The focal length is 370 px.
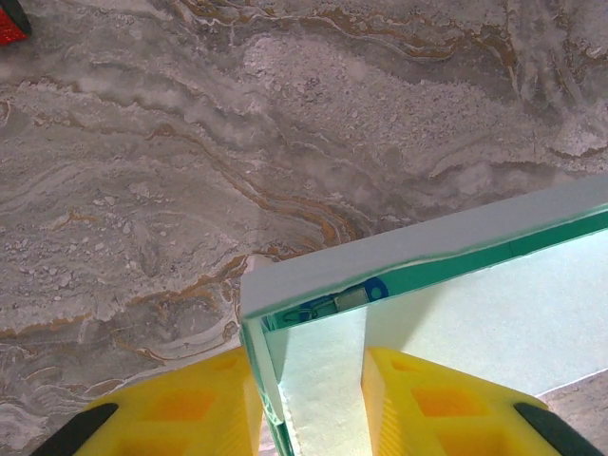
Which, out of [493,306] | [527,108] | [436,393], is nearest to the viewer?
[436,393]

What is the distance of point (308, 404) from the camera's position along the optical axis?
0.09 meters

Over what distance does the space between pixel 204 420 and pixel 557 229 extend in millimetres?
83

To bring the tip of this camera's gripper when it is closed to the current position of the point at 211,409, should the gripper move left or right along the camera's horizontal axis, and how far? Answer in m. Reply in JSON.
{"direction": "left", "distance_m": 0.018}

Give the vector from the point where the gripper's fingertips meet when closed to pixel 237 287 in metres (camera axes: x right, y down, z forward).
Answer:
(-0.038, -0.005, 0.100)

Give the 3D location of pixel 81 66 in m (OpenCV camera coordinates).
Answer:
(-0.121, -0.087, 0.196)

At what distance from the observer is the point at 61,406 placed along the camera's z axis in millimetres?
177

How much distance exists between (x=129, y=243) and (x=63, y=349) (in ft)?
0.19

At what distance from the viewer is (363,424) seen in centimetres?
9.5

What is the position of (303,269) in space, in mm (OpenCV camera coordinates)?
(-1, 9, 86)

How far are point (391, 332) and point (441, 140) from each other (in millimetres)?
162

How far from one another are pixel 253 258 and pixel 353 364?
4.60 inches

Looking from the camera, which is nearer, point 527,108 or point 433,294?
point 433,294

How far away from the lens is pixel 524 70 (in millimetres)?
230

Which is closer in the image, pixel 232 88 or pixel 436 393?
pixel 436 393

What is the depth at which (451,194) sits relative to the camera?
0.703ft

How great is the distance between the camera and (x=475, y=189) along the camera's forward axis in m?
0.22

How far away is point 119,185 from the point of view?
0.629ft

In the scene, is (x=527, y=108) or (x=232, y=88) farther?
(x=527, y=108)

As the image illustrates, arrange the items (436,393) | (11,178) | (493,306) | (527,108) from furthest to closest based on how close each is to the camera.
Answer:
(527,108) > (11,178) > (493,306) > (436,393)

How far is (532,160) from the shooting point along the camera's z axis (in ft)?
0.73

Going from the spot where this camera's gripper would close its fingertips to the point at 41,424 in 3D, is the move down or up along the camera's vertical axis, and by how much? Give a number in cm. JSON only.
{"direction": "down", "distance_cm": 5.8}

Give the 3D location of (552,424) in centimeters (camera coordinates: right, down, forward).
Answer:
(3.8, 3.0, 5.7)

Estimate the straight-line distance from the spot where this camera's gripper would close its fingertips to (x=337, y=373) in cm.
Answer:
0.8

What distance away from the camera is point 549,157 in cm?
22.5

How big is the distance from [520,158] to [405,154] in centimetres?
7.3

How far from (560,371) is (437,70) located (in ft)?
0.59
